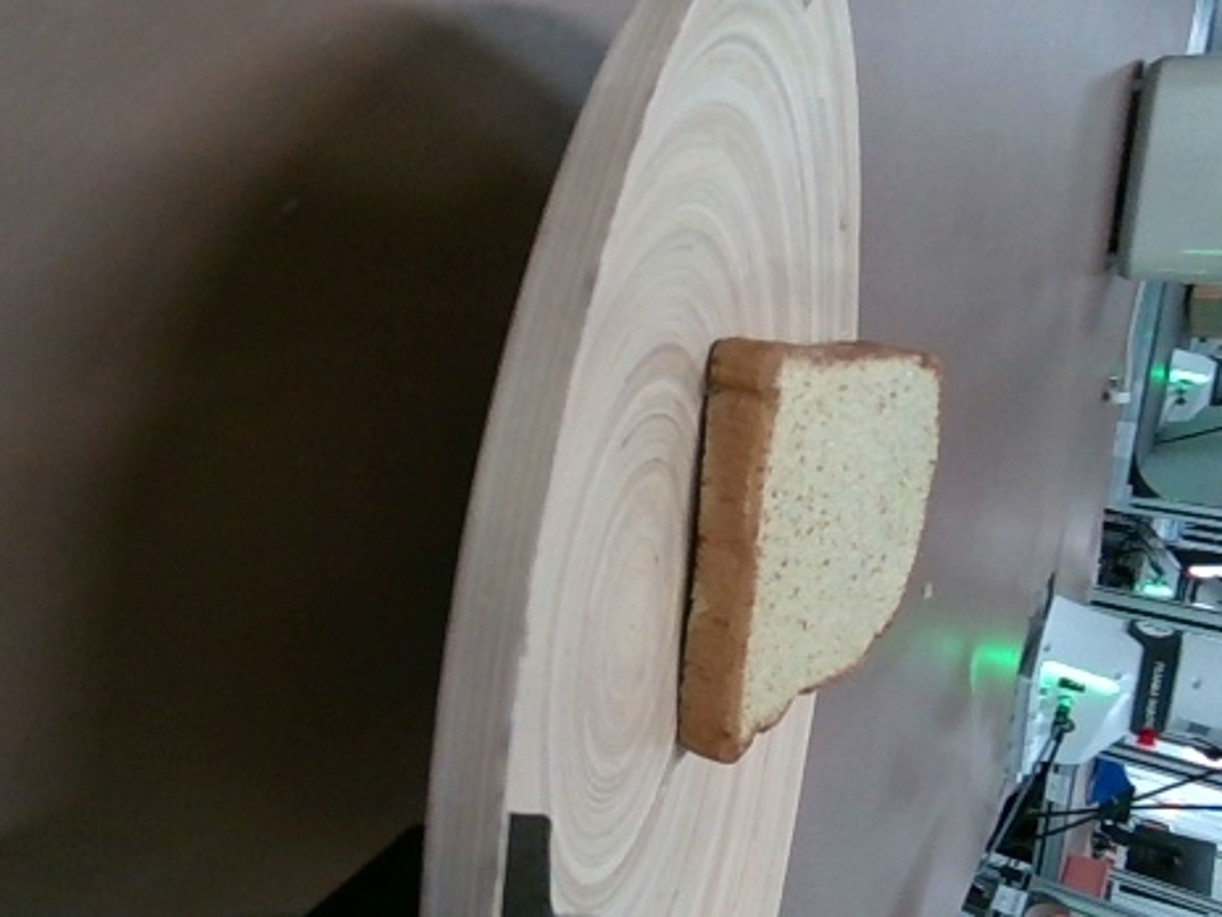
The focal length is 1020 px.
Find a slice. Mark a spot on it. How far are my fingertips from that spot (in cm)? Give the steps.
Where the fingertips would meet: at (462, 874), depth ~ 16.4 cm
Slice: at (820, 449), depth ~ 25.5 cm
Forward = object depth - fingertip depth = 25.5 - 16.4 = 9.1 cm
Right of the fingertips ~ 8.4 cm
Down from the fingertips ~ -7.2 cm
Total distance = sqrt(forward**2 + right**2 + down**2) = sqrt(9.1**2 + 8.4**2 + (-7.2)**2) = 14.3 cm
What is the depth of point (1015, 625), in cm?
108.0
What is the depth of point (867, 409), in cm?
27.3
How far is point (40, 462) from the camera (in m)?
0.14
